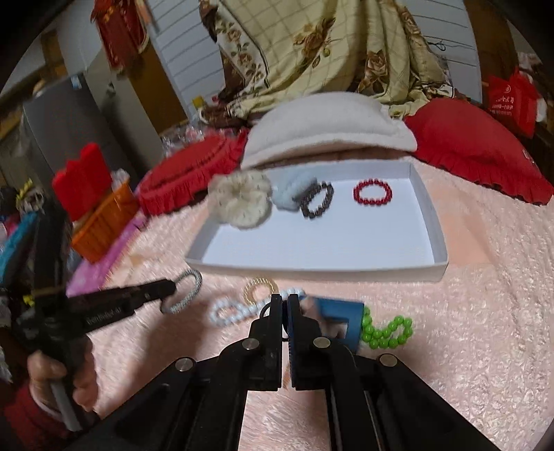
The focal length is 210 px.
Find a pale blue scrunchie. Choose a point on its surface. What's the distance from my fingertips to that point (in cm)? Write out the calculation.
Where the fingertips would meet: at (280, 305), depth ≈ 12.9 cm
Pale blue scrunchie: at (287, 196), depth ≈ 30.9 cm
Ahead = object depth − fingertip depth = 30.9 − 12.9 = 18.0 cm
Right of the fingertips ≈ 1.2 cm
Down from the fingertips ≈ -11.0 cm
Distance = √(ahead² + right² + down²) = √(18.0² + 1.2² + (-11.0)²) = 21.1 cm
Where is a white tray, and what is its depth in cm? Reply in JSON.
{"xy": [395, 241], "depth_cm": 23.6}
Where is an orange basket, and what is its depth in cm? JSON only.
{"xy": [99, 223], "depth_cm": 47.3}
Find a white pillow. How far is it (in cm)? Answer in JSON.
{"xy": [322, 122], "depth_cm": 36.7}
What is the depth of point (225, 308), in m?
0.25
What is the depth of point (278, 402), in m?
0.16
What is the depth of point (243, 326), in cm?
22.7
